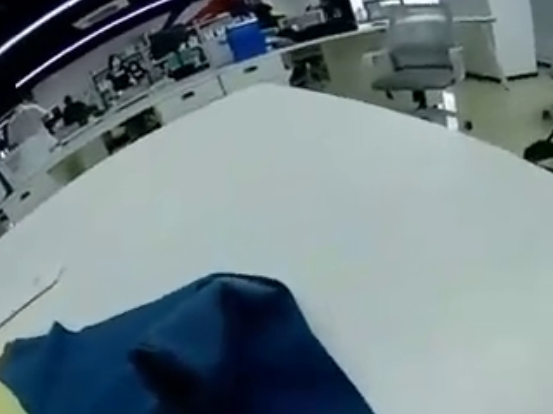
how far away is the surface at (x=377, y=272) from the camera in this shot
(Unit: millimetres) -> Depth: 205 millimetres.
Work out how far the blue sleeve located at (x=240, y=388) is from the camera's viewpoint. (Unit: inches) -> I'd say 5.9 inches.
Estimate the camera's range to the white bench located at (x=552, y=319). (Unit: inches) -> The camera is 5.3 inches from the white bench located at (x=552, y=319).
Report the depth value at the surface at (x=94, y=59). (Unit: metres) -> I'd estimate 5.679 metres.
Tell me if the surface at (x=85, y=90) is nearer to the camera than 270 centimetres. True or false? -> false
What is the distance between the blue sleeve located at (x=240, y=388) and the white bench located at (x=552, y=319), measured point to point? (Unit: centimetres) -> Approximately 15.7 centimetres.
